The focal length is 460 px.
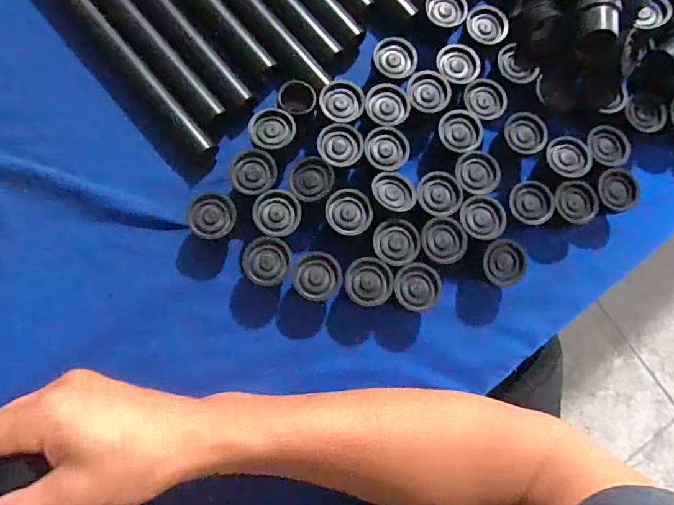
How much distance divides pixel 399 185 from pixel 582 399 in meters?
0.963

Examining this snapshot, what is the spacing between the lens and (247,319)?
347 mm

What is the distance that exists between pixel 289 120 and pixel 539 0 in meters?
0.230

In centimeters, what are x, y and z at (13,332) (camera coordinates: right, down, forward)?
(-23.8, 5.9, 32.7)

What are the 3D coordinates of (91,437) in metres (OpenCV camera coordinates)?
(-0.130, 0.098, 0.237)

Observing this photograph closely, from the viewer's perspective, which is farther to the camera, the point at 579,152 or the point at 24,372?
the point at 579,152

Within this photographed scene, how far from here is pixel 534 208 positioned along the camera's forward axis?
14.36 inches

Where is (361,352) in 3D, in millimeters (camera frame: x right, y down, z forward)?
(19, 77, 358)

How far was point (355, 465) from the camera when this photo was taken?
28.3 centimetres

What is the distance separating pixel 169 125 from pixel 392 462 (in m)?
0.292

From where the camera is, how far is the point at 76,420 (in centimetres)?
23.7

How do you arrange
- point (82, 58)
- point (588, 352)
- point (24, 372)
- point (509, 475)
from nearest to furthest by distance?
point (509, 475)
point (24, 372)
point (82, 58)
point (588, 352)

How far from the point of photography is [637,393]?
1.076 m

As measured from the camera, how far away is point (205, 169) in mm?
362

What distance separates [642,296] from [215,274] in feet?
3.740

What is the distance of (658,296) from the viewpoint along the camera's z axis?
114.3 centimetres

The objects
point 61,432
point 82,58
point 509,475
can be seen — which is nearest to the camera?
point 61,432

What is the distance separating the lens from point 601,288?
1.279ft

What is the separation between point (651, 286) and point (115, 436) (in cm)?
125.9

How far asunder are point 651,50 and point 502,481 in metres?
0.345

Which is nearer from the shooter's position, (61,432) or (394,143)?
(61,432)

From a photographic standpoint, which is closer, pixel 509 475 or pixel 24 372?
pixel 509 475

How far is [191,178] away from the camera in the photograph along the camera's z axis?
1.180ft
